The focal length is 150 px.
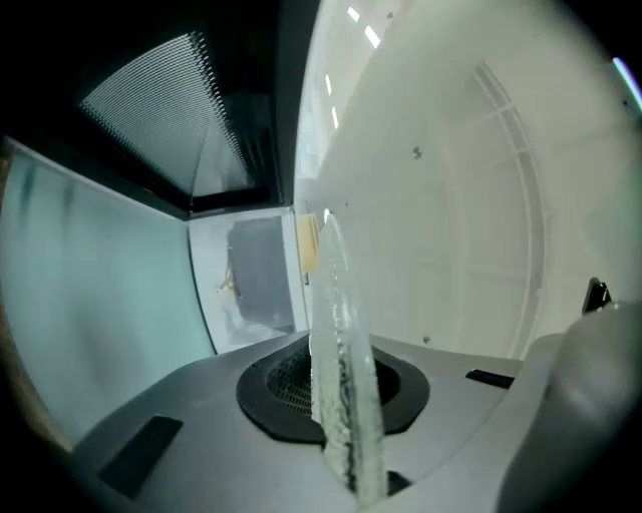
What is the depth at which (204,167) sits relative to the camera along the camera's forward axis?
148mm

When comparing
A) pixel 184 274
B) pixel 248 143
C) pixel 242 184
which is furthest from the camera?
pixel 184 274

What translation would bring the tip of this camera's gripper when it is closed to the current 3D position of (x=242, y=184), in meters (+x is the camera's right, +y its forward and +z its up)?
(-0.133, 0.093, 0.160)

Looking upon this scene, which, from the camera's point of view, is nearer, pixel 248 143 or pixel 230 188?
pixel 248 143

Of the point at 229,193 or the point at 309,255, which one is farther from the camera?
the point at 309,255

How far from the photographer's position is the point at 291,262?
1.007ft

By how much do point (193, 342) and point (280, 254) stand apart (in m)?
0.282

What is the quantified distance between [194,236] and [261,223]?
6.05 inches

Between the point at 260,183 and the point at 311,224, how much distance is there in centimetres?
21.1

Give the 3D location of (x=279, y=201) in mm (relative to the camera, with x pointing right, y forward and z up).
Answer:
(-82, 261, 96)

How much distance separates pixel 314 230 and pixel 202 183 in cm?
27.2

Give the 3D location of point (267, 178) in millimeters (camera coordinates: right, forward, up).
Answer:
(-80, 192, 106)

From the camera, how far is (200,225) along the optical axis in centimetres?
26.8

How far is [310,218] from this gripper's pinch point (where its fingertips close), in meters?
0.343

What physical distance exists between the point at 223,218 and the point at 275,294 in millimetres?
200

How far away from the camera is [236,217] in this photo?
28.8cm

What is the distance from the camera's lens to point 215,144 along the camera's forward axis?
4.68 inches

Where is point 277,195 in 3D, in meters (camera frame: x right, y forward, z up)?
(-0.079, 0.240, 0.099)

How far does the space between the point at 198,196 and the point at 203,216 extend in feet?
0.184

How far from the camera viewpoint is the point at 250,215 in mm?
291

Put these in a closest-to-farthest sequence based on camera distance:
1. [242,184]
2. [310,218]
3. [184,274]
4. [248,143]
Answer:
[248,143] < [242,184] < [184,274] < [310,218]

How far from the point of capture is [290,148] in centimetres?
13.5

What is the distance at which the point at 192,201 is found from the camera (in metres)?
0.203

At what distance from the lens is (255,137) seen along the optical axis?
117mm
